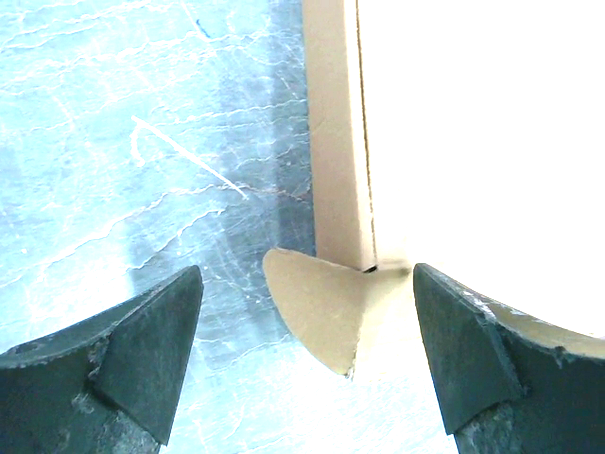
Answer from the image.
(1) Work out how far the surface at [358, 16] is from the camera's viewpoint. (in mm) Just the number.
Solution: 155
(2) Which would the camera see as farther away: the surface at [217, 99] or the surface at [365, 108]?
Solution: surface at [217, 99]
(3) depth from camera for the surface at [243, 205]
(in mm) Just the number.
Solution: 196
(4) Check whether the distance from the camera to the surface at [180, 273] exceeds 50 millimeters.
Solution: Yes.
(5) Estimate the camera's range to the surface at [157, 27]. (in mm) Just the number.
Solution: 189
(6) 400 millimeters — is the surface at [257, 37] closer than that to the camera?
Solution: Yes.
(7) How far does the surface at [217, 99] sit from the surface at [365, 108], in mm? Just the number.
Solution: 87
